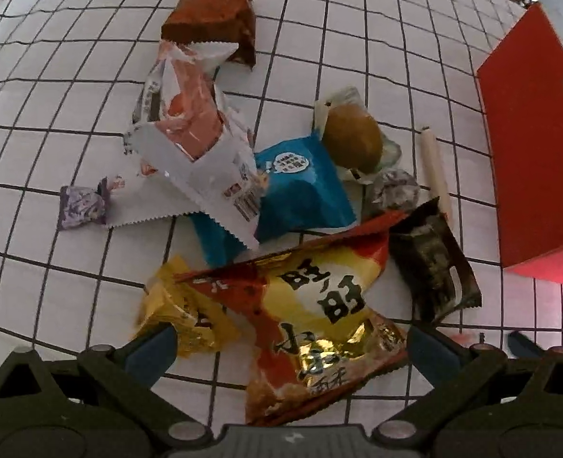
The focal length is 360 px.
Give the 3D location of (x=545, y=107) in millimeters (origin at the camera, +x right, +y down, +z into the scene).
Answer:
(188, -89, 196)

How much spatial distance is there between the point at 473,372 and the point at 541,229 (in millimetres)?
170

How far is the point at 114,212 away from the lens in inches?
7.55

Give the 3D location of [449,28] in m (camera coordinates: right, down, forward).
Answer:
(0.178, -0.217, 0.310)

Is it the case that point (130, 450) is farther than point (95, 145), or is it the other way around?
point (95, 145)

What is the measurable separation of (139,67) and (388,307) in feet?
0.801

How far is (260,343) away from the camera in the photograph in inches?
5.73

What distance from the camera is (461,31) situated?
314 millimetres

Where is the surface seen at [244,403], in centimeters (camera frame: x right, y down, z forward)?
(-2.1, 9.4, 17.8)

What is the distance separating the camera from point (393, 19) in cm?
29.7

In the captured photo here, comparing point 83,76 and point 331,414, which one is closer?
point 331,414

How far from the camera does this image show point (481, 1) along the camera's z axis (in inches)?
13.82

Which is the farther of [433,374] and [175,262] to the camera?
[175,262]

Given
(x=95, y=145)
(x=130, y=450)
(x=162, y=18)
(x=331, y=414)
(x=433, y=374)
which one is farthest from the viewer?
(x=162, y=18)

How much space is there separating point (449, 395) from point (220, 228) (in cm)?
14.0

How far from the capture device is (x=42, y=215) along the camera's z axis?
0.635 feet

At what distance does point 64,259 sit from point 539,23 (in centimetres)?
38.2

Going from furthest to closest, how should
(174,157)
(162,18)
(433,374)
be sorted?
1. (162,18)
2. (174,157)
3. (433,374)

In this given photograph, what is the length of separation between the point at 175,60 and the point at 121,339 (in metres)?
0.155

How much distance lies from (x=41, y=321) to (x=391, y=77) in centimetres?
30.9

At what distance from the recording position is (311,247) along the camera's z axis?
0.485 ft

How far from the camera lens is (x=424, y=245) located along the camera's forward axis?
0.196 metres

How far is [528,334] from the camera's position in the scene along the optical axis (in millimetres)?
214
